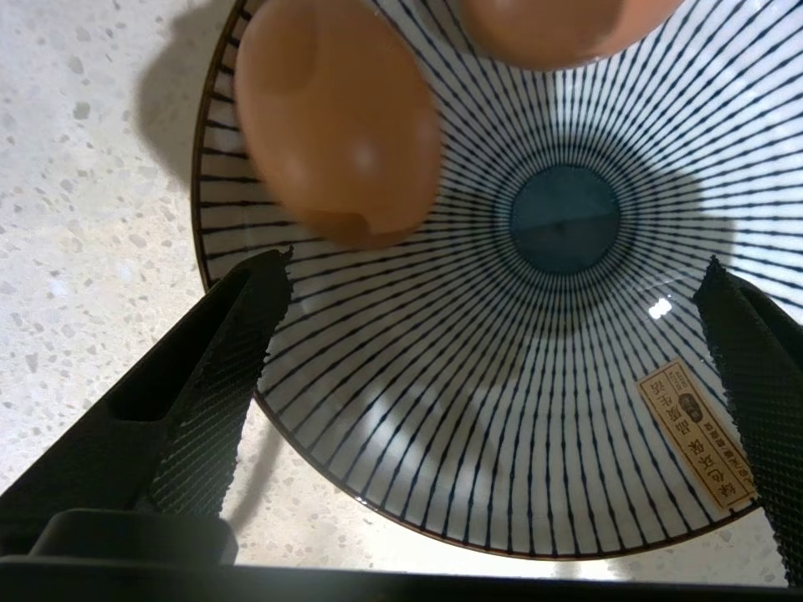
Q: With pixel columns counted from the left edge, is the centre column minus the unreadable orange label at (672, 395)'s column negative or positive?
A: Negative
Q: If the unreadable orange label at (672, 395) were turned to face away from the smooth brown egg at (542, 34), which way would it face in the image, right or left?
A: Right
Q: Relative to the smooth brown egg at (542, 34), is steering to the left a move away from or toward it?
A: Away from
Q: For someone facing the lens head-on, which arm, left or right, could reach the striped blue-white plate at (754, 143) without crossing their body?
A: Left
